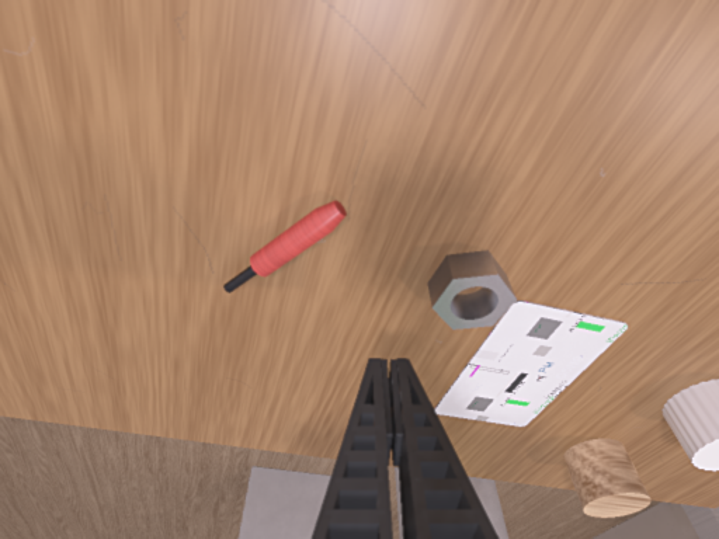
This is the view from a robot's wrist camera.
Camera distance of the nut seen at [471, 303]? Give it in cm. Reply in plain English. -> Judging by eye, the nut seen at [471, 303] is 15.9cm from the camera.
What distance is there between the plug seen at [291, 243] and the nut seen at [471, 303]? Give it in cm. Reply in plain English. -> Measured in 3D, the distance from the plug seen at [291, 243] to the nut seen at [471, 303] is 7.2cm.
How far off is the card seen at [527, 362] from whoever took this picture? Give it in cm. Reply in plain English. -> From where the picture was taken, the card seen at [527, 362] is about 19.1cm away.
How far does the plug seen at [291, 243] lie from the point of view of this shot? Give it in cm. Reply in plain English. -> From where the picture was taken, the plug seen at [291, 243] is about 13.6cm away.
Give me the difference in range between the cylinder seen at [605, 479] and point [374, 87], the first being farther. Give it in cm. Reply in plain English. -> The distance from the camera to the cylinder seen at [605, 479] exceeds that to point [374, 87] by 11.1cm.
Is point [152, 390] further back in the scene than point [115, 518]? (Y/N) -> N
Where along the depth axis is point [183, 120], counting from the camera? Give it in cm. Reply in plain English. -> Point [183, 120] appears at a camera distance of 11.8cm.
